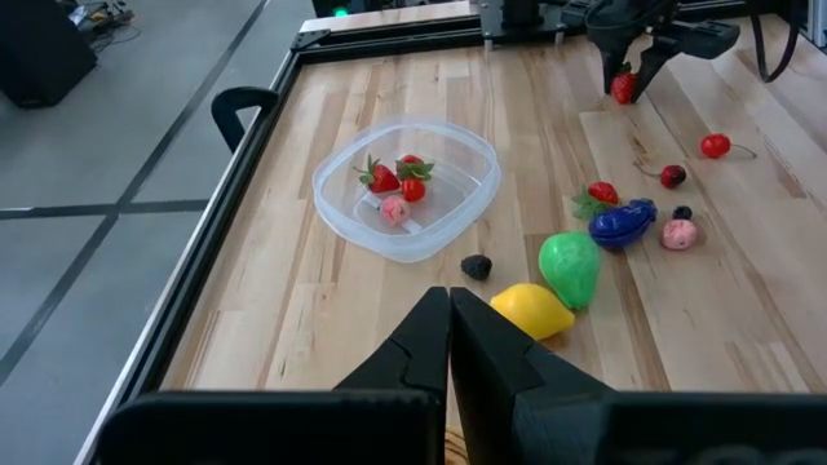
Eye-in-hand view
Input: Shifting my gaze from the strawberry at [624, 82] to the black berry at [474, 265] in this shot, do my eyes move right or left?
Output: left
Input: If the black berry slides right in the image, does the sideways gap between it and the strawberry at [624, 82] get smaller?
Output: yes
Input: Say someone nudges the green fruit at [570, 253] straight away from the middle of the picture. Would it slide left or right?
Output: right
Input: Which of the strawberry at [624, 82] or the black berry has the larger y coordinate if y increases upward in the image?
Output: the strawberry
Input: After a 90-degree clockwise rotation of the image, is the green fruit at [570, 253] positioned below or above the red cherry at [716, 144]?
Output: above
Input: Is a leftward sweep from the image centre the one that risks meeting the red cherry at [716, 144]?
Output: no
